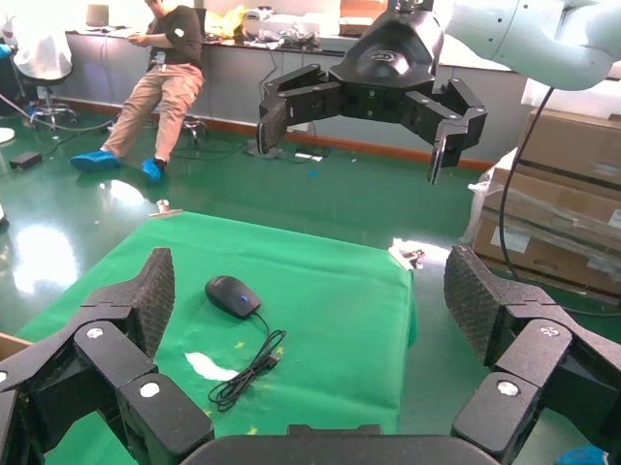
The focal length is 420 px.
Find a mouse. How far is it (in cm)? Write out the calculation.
Position in the image: (232, 296)
Opposite edges: (222, 308), (243, 283)
Span in pixels = √((243 - 222)² + (308 - 283)²) = 33 px
Real span ≈ 5.6 cm
Depth = focal length · real span / span in pixels = 420 · 5.6 / 33 = 71.3 cm
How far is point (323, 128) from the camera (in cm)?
345.8
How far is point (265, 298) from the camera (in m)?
0.751
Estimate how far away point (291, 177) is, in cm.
291.8
